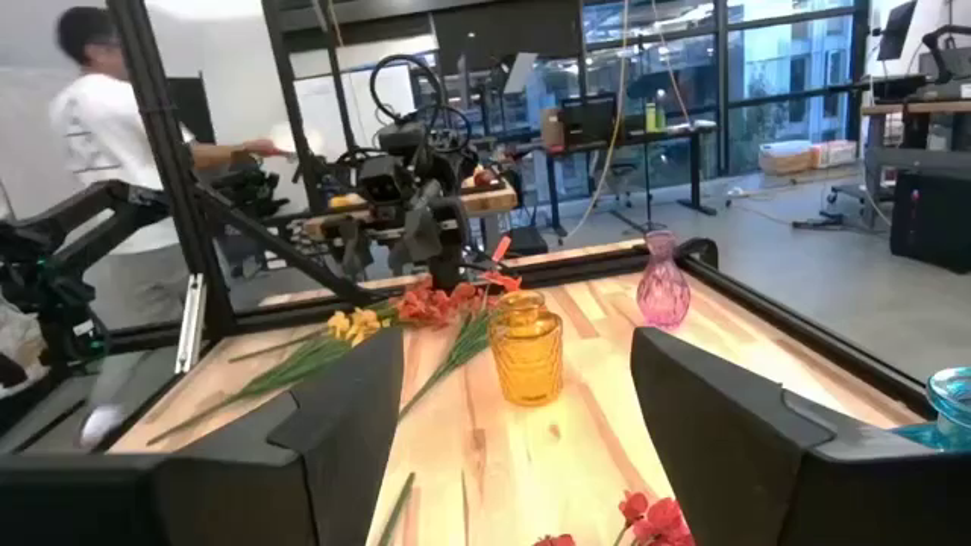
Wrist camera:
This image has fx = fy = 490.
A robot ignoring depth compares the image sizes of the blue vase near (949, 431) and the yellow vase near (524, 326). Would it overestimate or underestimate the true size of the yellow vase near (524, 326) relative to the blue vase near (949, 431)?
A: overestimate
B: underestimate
B
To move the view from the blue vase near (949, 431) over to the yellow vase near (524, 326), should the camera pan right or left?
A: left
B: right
A
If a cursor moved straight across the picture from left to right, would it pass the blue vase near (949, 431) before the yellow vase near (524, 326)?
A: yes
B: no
B
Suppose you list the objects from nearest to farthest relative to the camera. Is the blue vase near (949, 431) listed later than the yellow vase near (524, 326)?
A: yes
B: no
B
